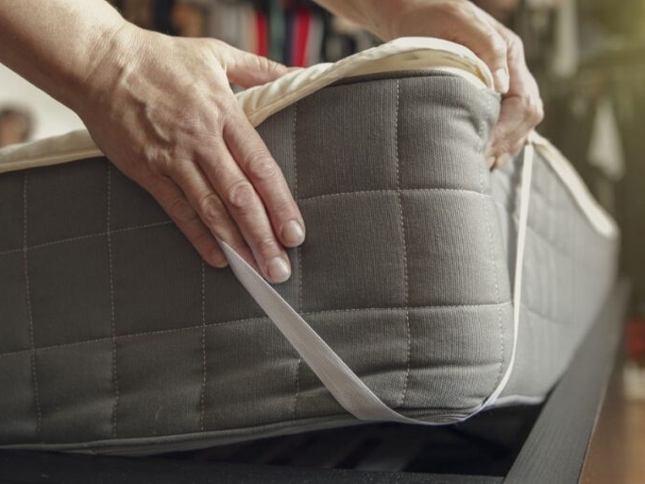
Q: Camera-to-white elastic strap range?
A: 0.626 metres.
